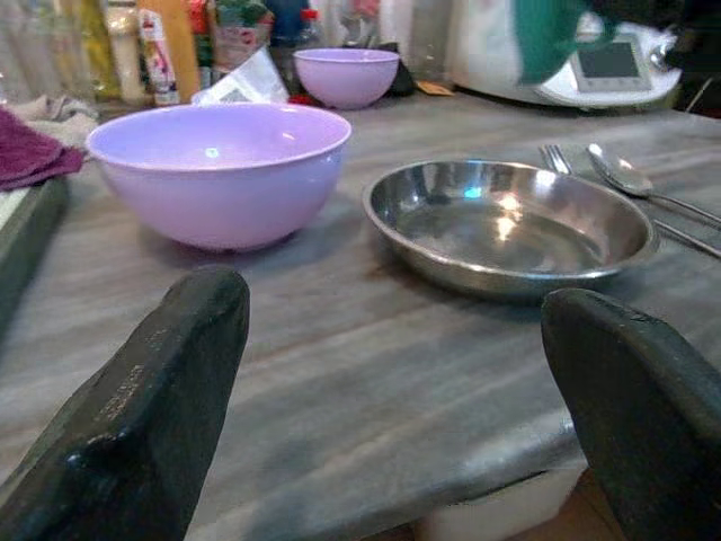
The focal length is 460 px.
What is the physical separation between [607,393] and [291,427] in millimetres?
120

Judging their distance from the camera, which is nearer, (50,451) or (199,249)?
(50,451)

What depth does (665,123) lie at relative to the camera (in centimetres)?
59.6

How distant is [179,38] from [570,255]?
0.465m

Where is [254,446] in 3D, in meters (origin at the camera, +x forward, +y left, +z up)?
(0.161, 0.040, -0.063)

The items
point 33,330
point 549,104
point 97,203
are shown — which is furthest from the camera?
point 549,104

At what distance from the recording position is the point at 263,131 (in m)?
0.319

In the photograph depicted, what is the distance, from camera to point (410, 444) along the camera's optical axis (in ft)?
0.537

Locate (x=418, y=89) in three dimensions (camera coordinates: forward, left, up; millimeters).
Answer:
(732, -83, 286)

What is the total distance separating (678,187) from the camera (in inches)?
15.36

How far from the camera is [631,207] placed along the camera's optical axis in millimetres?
264

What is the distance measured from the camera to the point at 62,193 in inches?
12.55

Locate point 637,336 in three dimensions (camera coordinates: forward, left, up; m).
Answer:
(0.073, -0.043, -0.011)

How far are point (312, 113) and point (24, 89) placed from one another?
39.7cm

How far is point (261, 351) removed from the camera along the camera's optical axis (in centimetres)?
20.2

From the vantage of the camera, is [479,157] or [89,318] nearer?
[89,318]

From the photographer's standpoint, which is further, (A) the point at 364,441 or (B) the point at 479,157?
(B) the point at 479,157

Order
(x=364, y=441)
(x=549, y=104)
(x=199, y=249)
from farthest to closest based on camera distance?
(x=549, y=104), (x=199, y=249), (x=364, y=441)

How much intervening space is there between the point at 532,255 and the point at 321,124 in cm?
15.6

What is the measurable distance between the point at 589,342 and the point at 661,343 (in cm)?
1.4

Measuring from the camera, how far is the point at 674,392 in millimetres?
63

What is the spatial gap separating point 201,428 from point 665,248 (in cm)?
30.7

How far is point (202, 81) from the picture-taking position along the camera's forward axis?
567mm
